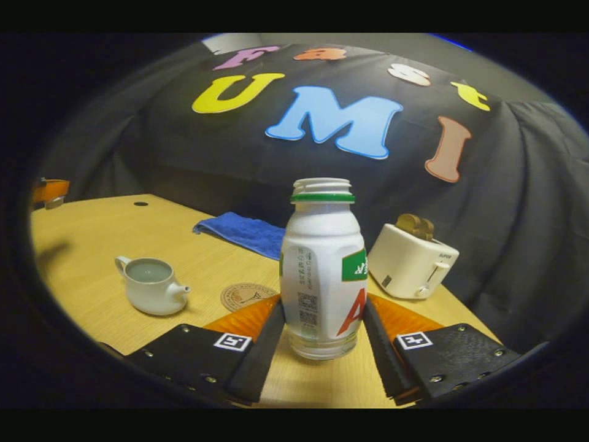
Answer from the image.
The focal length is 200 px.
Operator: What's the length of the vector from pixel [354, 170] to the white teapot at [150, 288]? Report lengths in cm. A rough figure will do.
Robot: 55 cm
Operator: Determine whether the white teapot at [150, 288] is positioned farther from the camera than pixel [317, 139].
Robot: no
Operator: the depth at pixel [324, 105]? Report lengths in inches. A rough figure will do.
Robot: 20 in
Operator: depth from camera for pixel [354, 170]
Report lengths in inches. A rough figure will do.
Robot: 21 in
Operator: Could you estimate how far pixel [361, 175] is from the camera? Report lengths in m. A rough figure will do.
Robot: 0.53 m
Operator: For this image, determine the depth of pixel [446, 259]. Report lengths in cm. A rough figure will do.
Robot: 30 cm
